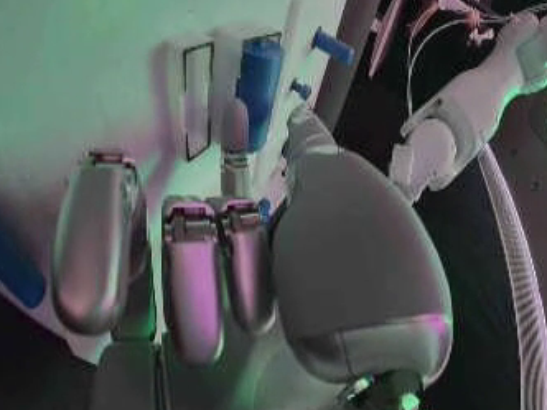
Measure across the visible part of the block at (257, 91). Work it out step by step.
Physical span ~ 2.4 cm
Edge pixels: (235, 88), (276, 95)
Span in the image = sqrt((276 - 235)**2 + (95 - 88)**2) = 42 px
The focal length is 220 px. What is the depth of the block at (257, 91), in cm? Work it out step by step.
Depth = focal length * physical span / span in the image = 220 * 2.4 / 42 = 12.6 cm
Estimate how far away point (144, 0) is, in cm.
7.0
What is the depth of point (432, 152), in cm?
27.9
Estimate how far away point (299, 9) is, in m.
0.172
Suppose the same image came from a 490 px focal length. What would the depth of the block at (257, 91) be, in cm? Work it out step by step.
Depth = focal length * physical span / span in the image = 490 * 2.4 / 42 = 28.0 cm
